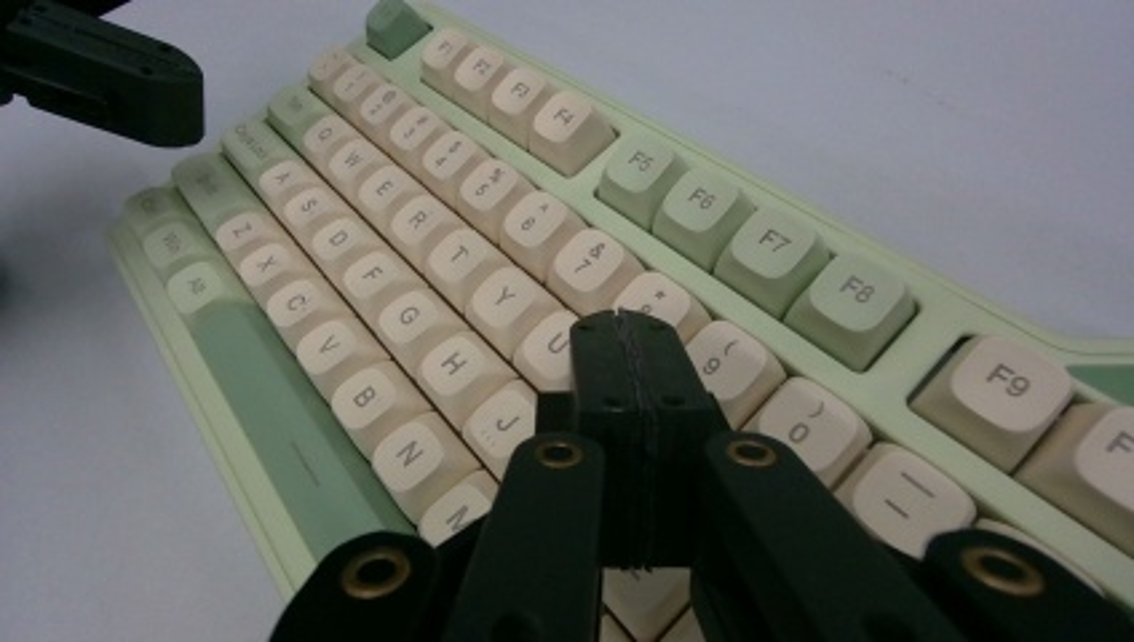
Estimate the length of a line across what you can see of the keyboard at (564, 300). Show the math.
True span ≈ 22.4 cm
Edge pixels: (133, 293), (1000, 309)
Span in pixels = √((1000 − 133)² + (309 − 293)²) = 867 px
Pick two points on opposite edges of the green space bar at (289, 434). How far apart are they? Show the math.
True span ≈ 1.8 cm
Edge pixels: (257, 457), (327, 408)
Span in pixels = √((327 − 257)² + (457 − 408)²) = 85 px
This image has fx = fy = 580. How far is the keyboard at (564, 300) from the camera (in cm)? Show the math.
Depth = focal length × true span ÷ span in pixels = 580 × 22.4 ÷ 867 = 15.0 cm
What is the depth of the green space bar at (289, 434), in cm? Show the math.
Depth = focal length × true span ÷ span in pixels = 580 × 1.8 ÷ 85 = 12.3 cm
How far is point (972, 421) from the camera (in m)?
0.097
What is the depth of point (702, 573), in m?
0.072
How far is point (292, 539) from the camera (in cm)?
12.1
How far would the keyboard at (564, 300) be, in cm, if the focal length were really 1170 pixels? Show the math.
Depth = focal length × true span ÷ span in pixels = 1170 × 22.4 ÷ 867 = 30.2 cm
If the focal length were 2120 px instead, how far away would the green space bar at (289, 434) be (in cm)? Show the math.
Depth = focal length × true span ÷ span in pixels = 2120 × 1.8 ÷ 85 = 44.9 cm
